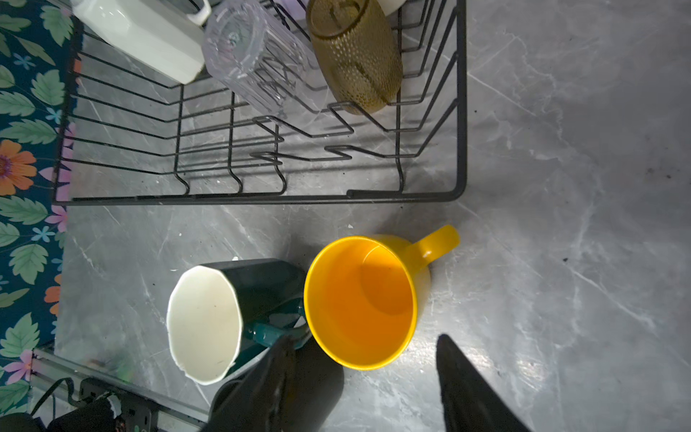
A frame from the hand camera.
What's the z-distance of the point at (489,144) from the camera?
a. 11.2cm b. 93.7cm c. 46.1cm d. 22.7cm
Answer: d
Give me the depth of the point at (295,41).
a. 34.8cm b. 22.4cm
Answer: b
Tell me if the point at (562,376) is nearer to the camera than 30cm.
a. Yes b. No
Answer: a
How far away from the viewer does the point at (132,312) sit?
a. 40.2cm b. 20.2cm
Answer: a
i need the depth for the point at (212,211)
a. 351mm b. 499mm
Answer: a
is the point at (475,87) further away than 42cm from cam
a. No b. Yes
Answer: a
